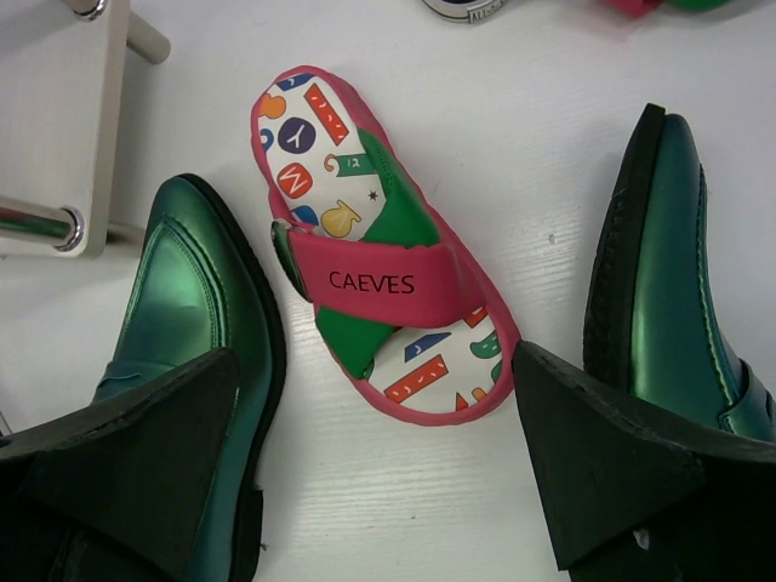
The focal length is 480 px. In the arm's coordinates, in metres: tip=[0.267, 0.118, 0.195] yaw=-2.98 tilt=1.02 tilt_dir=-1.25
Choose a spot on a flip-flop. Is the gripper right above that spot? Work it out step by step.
Flip-flop: at (414, 320)
Going straight down, the gripper lands at: (444, 355)
Gap right in the picture: about -0.008 m
Gap up in the picture: about 0.018 m
Picture right, in the arm's axes = (cos(yaw), sin(yaw)) = (cos(-2.98), sin(-2.98)) = (-0.987, -0.161)
Picture up, in the arm's axes = (-sin(yaw), cos(yaw)) = (0.161, -0.987)
Move = gap right * picture right + gap up * picture up = -0.008 * (-0.987, -0.161) + 0.018 * (0.161, -0.987) = (0.011, -0.016) m
New position = tip + move = (0.267, 0.118) + (0.011, -0.016) = (0.278, 0.102) m
Length of the move = sqrt(0.011^2 + (-0.016)^2) = 0.019 m
Lined up (within 0.02 m)? 0.019 < 0.02, so yes
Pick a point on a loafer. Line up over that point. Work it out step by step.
Loafer: at (203, 297)
Going straight down, the gripper lands at: (444, 355)
Gap right in the picture: about -0.152 m
Gap up in the picture: about 0.038 m
Picture right, in the arm's axes = (cos(yaw), sin(yaw)) = (cos(-2.98), sin(-2.98)) = (-0.987, -0.161)
Picture up, in the arm's axes = (-sin(yaw), cos(yaw)) = (0.161, -0.987)
Move = gap right * picture right + gap up * picture up = -0.152 * (-0.987, -0.161) + 0.038 * (0.161, -0.987) = (0.156, -0.013) m
New position = tip + move = (0.267, 0.118) + (0.156, -0.013) = (0.423, 0.105) m
Length of the move = sqrt(0.156^2 + (-0.013)^2) = 0.157 m
Lined up already (within 0.02 m)? 0.157 >= 0.02, so no
